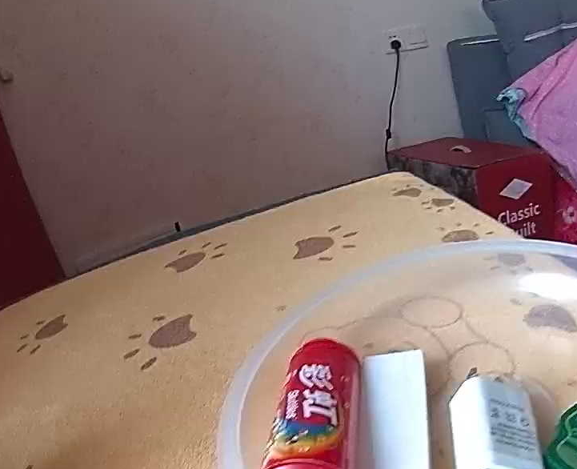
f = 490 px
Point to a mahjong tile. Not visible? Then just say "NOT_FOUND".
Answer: NOT_FOUND
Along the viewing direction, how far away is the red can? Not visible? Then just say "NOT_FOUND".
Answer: 16.5 cm
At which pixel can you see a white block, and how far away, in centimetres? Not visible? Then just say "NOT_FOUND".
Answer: x=395, y=442, 17.5 cm
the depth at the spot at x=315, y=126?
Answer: 169.2 cm
